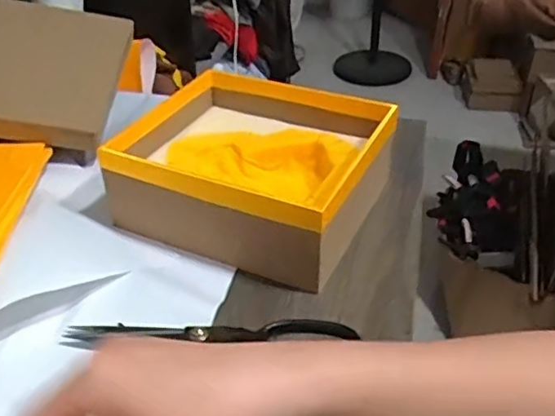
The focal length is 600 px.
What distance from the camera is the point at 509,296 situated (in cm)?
133.7

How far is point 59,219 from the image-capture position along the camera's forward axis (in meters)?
0.634

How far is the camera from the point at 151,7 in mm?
1285

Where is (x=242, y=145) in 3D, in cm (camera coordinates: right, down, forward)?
(-4.1, -7.3, 69.8)

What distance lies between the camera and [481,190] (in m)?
1.448

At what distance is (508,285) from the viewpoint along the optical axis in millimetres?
1309

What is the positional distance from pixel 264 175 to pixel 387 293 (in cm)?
20.1

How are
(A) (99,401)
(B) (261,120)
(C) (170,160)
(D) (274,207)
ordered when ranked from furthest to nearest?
(B) (261,120) → (C) (170,160) → (D) (274,207) → (A) (99,401)

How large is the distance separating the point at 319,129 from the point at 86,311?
13.92 inches

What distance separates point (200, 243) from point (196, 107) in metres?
0.220

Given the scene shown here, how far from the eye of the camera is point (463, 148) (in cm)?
154.8

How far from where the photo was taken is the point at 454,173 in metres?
1.516

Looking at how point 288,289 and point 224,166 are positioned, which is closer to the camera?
point 288,289

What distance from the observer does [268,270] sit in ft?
1.998

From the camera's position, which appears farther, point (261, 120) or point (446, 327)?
point (446, 327)

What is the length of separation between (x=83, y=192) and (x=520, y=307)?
104.4 centimetres

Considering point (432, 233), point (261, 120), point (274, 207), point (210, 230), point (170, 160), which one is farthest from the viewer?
point (432, 233)

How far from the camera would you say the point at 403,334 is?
57.9cm

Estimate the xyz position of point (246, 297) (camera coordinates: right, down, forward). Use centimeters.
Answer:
(-2.9, 8.4, 56.0)

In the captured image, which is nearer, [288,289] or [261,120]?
[288,289]

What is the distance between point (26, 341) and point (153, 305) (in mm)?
110

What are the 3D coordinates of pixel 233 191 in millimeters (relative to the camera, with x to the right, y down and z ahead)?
(-40, -15, 541)

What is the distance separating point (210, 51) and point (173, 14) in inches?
7.88
